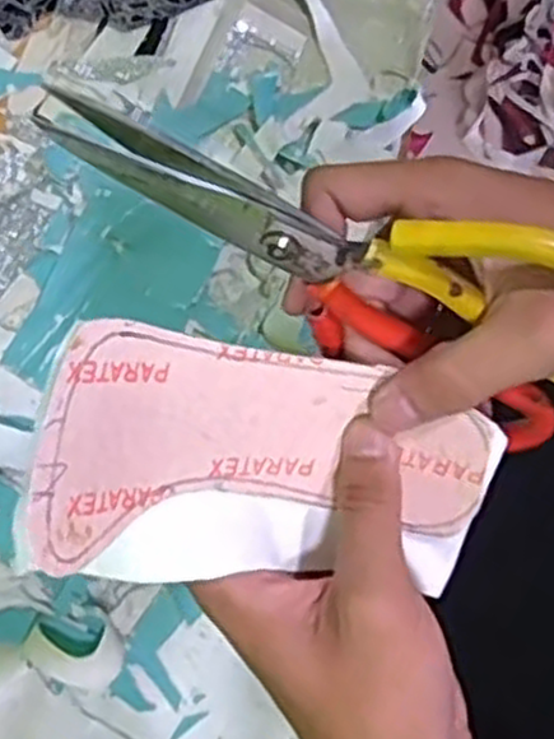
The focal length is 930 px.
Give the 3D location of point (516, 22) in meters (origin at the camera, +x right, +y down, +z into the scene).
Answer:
(0.389, -0.569, 1.505)

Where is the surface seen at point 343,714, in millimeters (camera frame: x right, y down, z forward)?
(18, 100, 284)

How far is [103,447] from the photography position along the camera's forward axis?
27.9cm

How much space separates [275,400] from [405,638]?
0.084m

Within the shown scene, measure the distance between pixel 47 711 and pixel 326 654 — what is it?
411 mm

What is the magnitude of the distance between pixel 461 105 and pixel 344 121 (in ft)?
2.896

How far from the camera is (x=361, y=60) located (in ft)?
2.279

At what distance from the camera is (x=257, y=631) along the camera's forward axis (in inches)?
11.64

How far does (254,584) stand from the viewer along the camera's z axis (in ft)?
0.980

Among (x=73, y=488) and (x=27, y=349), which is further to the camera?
(x=27, y=349)

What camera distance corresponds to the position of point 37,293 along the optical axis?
65.6cm

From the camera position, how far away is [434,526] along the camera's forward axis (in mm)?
317

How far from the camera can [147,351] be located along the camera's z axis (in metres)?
0.287

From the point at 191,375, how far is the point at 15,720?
16.85 inches

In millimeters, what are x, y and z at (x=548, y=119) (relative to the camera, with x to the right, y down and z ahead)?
(435, -407, 1504)

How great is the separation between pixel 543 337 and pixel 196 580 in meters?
0.130

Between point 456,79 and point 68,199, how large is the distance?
3.337ft

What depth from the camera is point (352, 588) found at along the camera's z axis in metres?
0.280

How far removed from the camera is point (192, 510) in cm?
31.0
